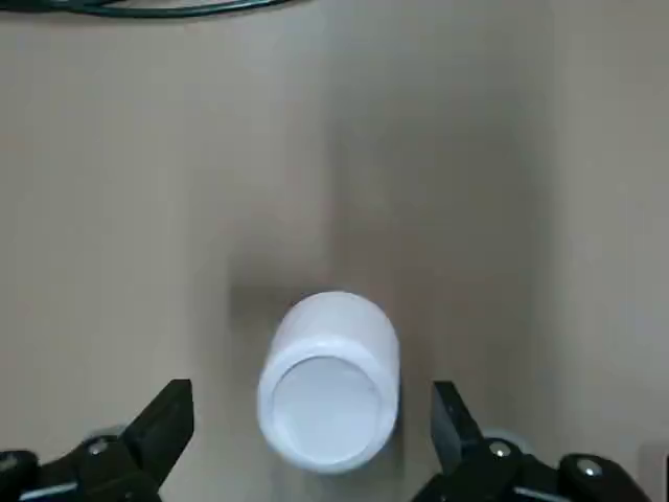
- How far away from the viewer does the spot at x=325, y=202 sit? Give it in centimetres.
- 24.0 centimetres
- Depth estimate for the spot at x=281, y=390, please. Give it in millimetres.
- 159 millimetres
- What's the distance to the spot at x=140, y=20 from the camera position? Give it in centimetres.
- 24.3 centimetres
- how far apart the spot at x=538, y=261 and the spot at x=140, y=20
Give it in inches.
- 10.9 inches
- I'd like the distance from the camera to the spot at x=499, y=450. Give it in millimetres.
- 94 millimetres
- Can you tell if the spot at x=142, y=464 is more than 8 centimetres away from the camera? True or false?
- true
